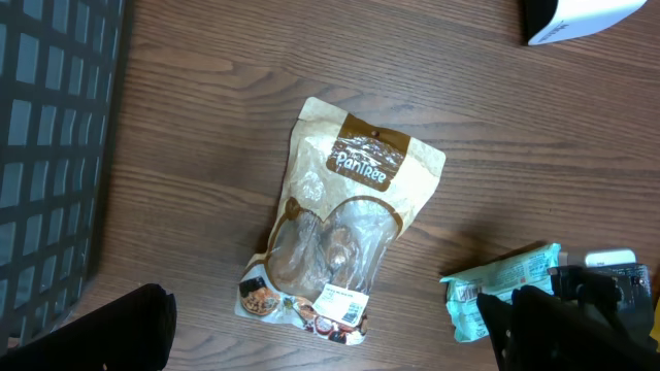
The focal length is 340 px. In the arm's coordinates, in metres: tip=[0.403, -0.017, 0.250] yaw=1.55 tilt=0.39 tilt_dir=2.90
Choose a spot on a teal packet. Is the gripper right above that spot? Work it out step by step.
Teal packet: pixel (496, 278)
Spot straight below the gripper: (308, 202)
Offset right in the picture ~ 0.196 m
Offset up in the picture ~ -0.081 m
Picture right, in the arm's axes = (cos(yaw), sin(yaw)) = (cos(1.55), sin(1.55)) = (0.021, 1.000)
Picture up, in the arm's axes = (-sin(yaw), cos(yaw)) = (-1.000, 0.021)
Move = offset right * picture right + offset up * picture up = 0.196 * (0.021, 1.000) + (-0.081) * (-1.000, 0.021) = (0.085, 0.194) m
New position = tip + move = (0.403, -0.017) + (0.085, 0.194) = (0.488, 0.177) m
Length of the move = sqrt(0.085**2 + 0.194**2) = 0.212 m
Lined up (within 0.02 m)? 0.212 >= 0.02, so no
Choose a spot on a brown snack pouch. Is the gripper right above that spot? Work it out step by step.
Brown snack pouch: pixel (363, 170)
Spot straight below the gripper: (308, 202)
Offset right in the picture ~ 0.053 m
Offset up in the picture ~ 0.031 m
Picture right, in the arm's axes = (cos(yaw), sin(yaw)) = (cos(1.55), sin(1.55)) = (0.021, 1.000)
Picture up, in the arm's axes = (-sin(yaw), cos(yaw)) = (-1.000, 0.021)
Move = offset right * picture right + offset up * picture up = 0.053 * (0.021, 1.000) + 0.031 * (-1.000, 0.021) = (-0.030, 0.054) m
New position = tip + move = (0.403, -0.017) + (-0.030, 0.054) = (0.373, 0.037) m
Length of the move = sqrt((-0.030)**2 + 0.054**2) = 0.062 m
Lined up (within 0.02 m)? 0.062 >= 0.02, so no
